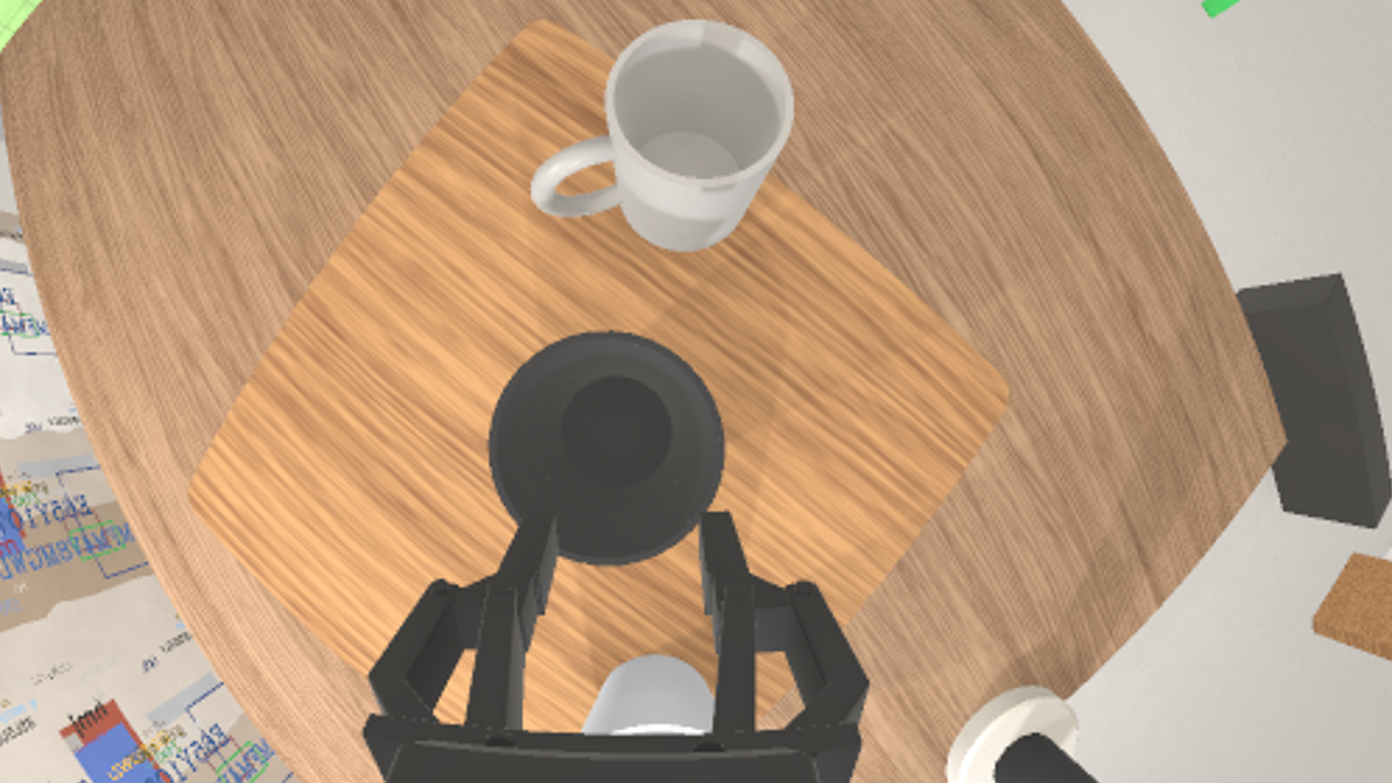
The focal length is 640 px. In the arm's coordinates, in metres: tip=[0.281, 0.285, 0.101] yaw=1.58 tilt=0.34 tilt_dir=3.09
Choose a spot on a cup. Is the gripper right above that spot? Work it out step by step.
Cup: at (607, 446)
Going straight down, the gripper lands at: (635, 469)
Error right in the picture ≈ -0.014 m
Error up in the picture ≈ 0.011 m
Picture right, in the arm's axes = (cos(yaw), sin(yaw)) = (cos(1.58), sin(1.58)) = (-0.009, 1.000)
Picture up, in the arm's axes = (-sin(yaw), cos(yaw)) = (-1.000, -0.009)
Move = error right × picture right + error up × picture up = -0.014 × (-0.009, 1.000) + 0.011 × (-1.000, -0.009) = (-0.011, -0.014) m
Goal = tip + move = (0.281, 0.285) + (-0.011, -0.014) = (0.270, 0.271) m
Distance to move = √((-0.011)² + (-0.014)²) = 0.018 m
Lined up (within 0.02 m)? 0.018 < 0.02, so yes
